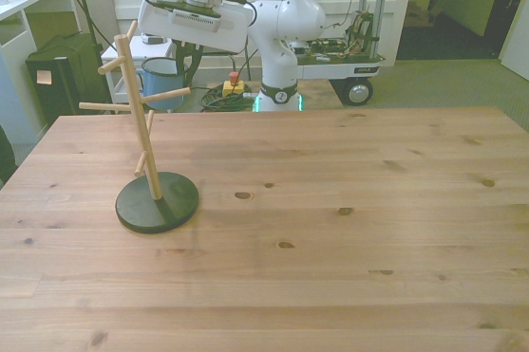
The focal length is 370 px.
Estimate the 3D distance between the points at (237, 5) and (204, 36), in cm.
8.2
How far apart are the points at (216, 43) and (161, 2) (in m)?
0.119
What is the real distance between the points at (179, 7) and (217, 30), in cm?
8.0
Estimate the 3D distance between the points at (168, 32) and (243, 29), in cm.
13.7
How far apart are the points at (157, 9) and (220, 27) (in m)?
0.118
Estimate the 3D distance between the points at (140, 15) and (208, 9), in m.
0.122
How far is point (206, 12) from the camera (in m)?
0.654
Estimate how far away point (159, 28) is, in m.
0.667
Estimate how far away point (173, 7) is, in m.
0.650
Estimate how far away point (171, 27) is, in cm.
66.7
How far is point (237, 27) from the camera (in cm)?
66.8
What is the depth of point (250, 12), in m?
0.668
